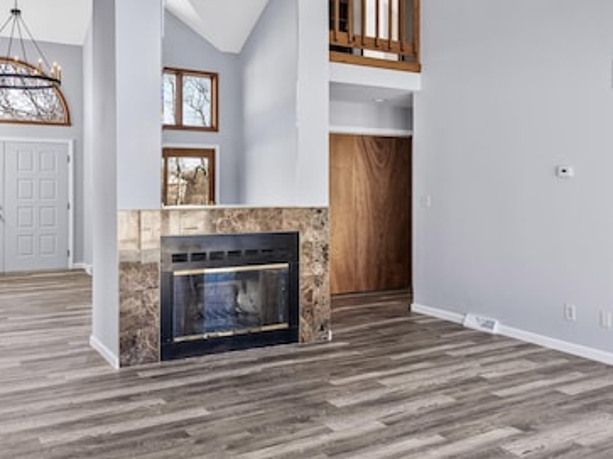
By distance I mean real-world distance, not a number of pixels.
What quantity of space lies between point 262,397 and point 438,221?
304cm

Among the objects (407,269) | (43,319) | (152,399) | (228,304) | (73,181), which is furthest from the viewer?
(73,181)

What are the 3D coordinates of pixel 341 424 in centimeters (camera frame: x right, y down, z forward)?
(21, 110, 353)

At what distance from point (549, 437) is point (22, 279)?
8148 mm

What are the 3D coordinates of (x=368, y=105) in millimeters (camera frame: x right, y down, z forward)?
(772, -1526, 7396)

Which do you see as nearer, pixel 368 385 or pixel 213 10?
pixel 368 385

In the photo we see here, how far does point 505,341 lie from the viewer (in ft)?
17.4

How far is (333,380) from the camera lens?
434 cm

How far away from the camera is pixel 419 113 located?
21.2 ft

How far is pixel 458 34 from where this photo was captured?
5.91m

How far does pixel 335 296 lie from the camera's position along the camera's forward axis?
7559mm

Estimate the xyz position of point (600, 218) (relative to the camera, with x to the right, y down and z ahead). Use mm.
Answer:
(2289, -87, 4659)

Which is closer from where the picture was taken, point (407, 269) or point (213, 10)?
point (213, 10)

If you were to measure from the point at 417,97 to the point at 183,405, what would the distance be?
4085 mm

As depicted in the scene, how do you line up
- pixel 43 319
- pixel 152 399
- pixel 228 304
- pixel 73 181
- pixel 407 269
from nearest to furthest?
pixel 152 399, pixel 228 304, pixel 43 319, pixel 407 269, pixel 73 181

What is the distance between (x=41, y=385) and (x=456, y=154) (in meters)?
4.11

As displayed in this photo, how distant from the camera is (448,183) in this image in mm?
6129

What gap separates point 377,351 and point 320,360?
0.51 metres

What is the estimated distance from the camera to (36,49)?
33.6 ft

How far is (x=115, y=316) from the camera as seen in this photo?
15.8 ft

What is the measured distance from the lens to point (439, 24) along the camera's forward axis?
20.1ft

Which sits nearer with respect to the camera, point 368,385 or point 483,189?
point 368,385

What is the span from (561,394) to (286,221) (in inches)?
100
